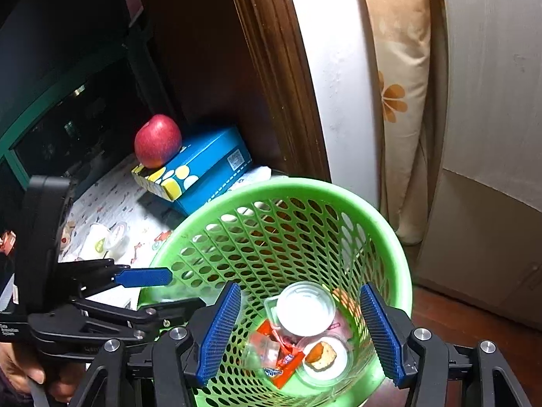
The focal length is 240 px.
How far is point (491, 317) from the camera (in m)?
0.619
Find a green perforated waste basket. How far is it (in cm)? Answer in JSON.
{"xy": [392, 246], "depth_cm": 19.4}
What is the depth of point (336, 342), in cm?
35.4
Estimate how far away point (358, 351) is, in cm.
32.4
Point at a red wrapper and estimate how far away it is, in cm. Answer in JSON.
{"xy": [286, 359], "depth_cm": 33.0}
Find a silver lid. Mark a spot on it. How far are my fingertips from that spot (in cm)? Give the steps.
Where the fingertips would meet: at (302, 291), depth ~ 12.9 cm
Silver lid: at (304, 308), depth ~ 37.8 cm
Forward = object depth - fingertip depth = 37.8 - 12.9 = 24.9 cm
Right of the fingertips ~ 0.6 cm
Down from the fingertips ~ 10.1 cm
Total distance = sqrt(forward**2 + right**2 + down**2) = sqrt(24.9**2 + 0.6**2 + 10.1**2) = 26.9 cm
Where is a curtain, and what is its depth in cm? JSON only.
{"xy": [400, 90], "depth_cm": 43.6}
